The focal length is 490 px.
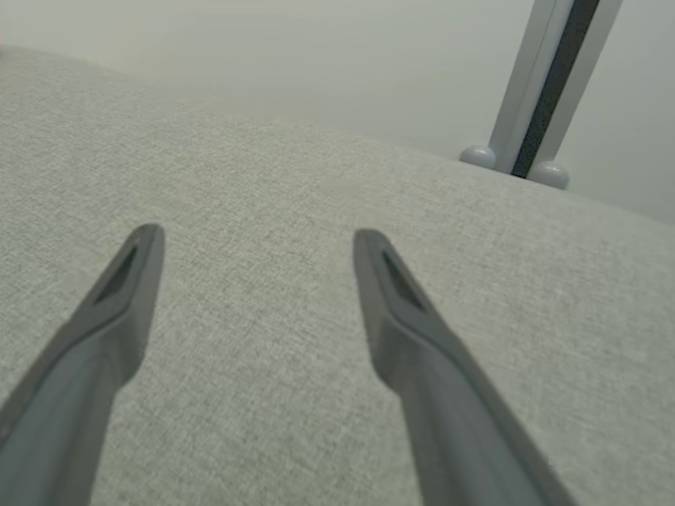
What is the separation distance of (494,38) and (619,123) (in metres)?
0.152

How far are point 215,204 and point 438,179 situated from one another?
128 millimetres

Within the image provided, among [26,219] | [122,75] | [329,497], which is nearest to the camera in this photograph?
[329,497]

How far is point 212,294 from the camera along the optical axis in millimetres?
181

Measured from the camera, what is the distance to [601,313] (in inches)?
8.07

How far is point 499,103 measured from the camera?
55.2cm

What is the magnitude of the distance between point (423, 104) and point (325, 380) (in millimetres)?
484

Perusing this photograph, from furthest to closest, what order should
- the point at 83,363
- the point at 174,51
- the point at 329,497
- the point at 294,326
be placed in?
the point at 174,51, the point at 294,326, the point at 329,497, the point at 83,363

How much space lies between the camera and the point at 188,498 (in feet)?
0.415

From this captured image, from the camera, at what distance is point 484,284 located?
0.208 meters

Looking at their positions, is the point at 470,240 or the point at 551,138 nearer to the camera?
the point at 470,240

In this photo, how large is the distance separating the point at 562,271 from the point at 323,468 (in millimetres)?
141

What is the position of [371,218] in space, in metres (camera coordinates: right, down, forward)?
(0.015, -0.017, 0.237)

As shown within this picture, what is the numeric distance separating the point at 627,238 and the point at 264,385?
199 millimetres

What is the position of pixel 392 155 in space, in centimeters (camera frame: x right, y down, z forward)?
(3.3, -6.1, 30.2)

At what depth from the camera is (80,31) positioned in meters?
0.720

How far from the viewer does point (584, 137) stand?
54.4 centimetres

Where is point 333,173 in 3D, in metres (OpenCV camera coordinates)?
(-0.003, -0.045, 0.269)

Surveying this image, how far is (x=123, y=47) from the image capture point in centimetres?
70.5

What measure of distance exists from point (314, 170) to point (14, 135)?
0.601ft

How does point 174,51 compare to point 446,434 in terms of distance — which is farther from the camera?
point 174,51

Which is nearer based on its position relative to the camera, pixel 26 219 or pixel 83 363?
pixel 83 363

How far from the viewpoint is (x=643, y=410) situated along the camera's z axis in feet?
0.559
